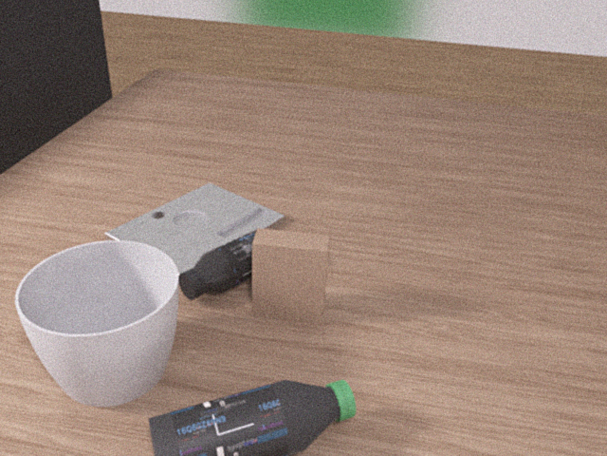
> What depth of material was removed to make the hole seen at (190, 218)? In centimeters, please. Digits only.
0.3
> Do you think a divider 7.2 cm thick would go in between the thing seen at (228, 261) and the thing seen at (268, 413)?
Yep
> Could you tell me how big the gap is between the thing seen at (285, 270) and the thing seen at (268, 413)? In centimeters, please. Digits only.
10.3
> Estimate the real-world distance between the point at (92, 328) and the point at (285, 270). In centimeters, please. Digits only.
19.0
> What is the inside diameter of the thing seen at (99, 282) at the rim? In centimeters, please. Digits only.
12.0
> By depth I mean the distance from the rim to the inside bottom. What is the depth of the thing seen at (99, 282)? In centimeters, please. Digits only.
9.2
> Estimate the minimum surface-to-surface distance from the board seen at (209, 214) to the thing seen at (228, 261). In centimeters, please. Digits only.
1.0
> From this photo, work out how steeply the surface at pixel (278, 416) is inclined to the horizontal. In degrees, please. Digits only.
32
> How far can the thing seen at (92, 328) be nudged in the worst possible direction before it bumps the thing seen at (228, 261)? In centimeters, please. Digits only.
4.3
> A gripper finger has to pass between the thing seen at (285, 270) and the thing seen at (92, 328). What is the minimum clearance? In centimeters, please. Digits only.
7.7
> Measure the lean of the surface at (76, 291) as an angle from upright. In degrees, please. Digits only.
9
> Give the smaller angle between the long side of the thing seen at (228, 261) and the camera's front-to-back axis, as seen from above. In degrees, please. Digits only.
43
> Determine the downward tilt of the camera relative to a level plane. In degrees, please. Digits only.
32
